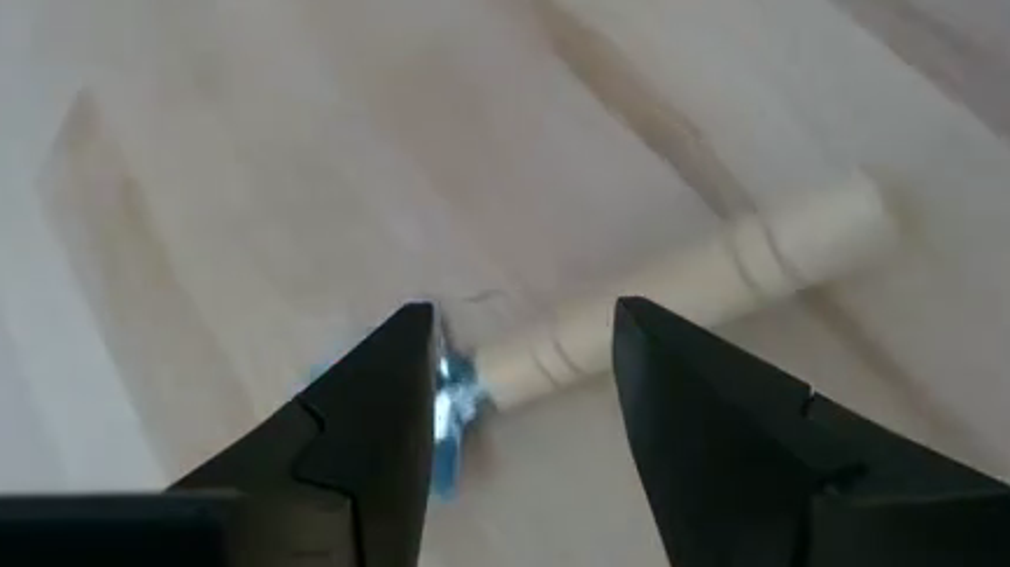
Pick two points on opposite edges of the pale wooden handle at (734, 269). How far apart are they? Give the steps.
Real size ≈ 9.7 cm
Edges: (479, 374), (888, 207)
Apparent size = √((888 - 479)² + (374 - 207)²) = 442 px
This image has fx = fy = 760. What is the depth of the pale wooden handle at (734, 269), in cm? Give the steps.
Distance = focal length · real size / apparent size = 760 · 9.7 / 442 = 16.7 cm
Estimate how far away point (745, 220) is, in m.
0.163
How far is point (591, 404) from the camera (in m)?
0.178
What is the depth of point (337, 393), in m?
0.075
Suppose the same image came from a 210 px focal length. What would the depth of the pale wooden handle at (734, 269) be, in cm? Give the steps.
Distance = focal length · real size / apparent size = 210 · 9.7 / 442 = 4.6 cm
